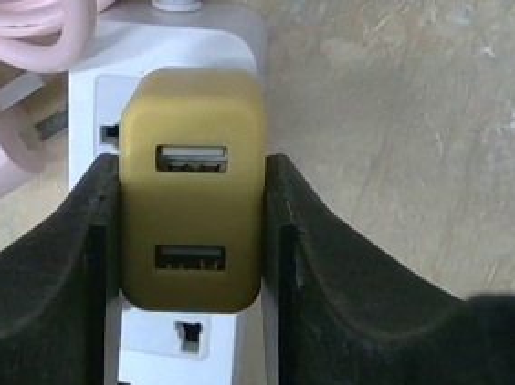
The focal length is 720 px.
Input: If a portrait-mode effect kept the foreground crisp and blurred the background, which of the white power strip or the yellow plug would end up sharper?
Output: the yellow plug
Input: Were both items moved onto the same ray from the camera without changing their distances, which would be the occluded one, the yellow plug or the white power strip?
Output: the white power strip
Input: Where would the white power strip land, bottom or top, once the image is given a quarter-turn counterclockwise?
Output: bottom
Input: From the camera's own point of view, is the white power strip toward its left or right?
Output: left
